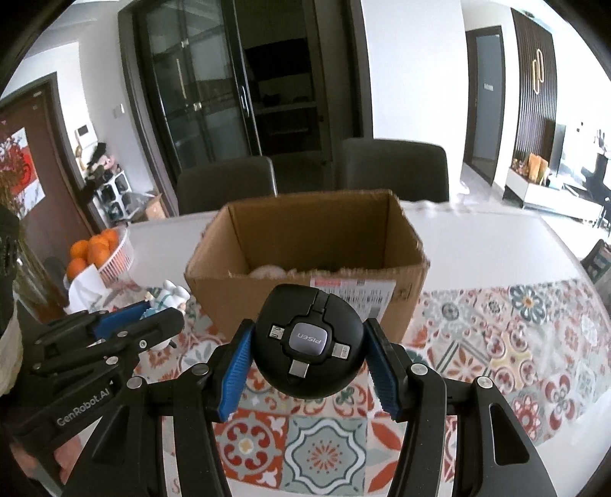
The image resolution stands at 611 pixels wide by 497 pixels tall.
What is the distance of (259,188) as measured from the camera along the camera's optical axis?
63.8cm

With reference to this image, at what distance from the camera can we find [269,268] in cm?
37.3

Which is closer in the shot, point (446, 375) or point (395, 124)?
point (446, 375)

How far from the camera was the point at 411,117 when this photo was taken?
3.459ft

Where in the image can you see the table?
(496, 244)

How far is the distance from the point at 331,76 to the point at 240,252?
4.534 feet

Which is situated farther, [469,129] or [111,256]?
[469,129]

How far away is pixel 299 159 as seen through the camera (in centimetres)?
295.3

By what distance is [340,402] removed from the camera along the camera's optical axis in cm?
24.6

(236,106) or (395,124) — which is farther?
(236,106)

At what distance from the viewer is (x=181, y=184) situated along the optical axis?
68.1 centimetres

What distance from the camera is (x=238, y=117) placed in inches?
49.03

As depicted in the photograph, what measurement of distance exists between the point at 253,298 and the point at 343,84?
4.861ft

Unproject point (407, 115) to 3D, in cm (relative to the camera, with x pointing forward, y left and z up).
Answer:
(104.9, -55.3, 83.0)

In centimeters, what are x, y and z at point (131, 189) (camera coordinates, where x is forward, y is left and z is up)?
(149.6, 149.6, 62.2)

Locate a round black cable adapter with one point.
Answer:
(309, 340)

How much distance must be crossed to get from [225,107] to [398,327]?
156.5cm

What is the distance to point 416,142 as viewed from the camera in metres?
0.637

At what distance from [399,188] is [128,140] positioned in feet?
6.135
